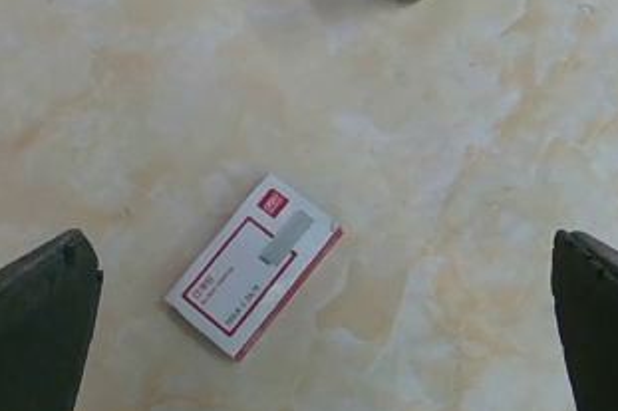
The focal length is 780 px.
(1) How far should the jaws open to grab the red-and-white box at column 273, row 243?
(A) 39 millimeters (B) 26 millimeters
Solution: (A)
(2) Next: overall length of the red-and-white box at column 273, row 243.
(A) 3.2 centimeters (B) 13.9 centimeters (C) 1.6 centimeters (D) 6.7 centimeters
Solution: (D)
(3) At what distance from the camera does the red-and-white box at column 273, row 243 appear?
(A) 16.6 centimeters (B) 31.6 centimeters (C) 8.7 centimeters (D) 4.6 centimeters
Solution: (B)
